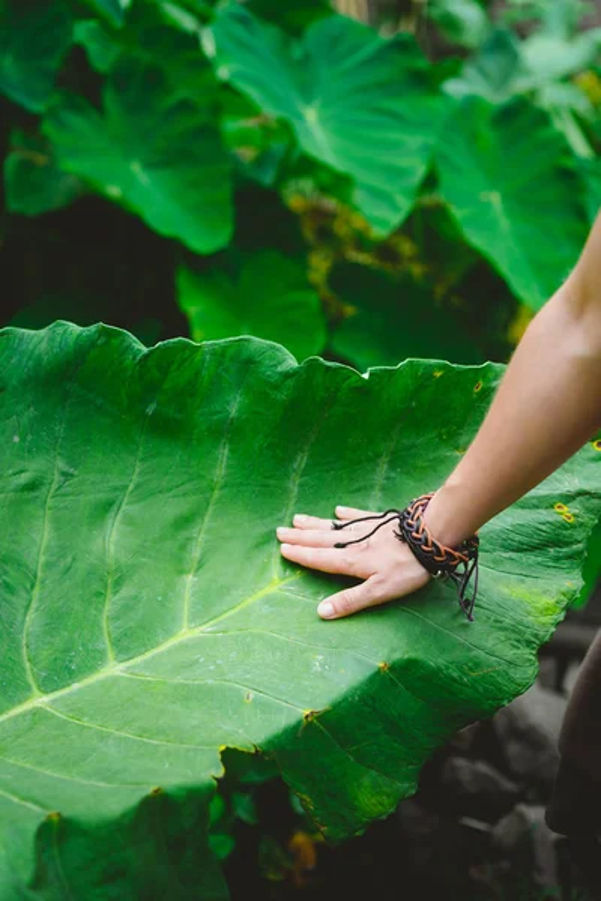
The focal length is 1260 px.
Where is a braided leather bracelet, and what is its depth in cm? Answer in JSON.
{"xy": [428, 548], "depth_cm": 121.2}
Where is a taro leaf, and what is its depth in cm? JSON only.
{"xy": [341, 102], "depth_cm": 239.8}
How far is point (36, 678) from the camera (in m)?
1.196
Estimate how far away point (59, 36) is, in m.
2.239
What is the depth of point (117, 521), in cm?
125.9
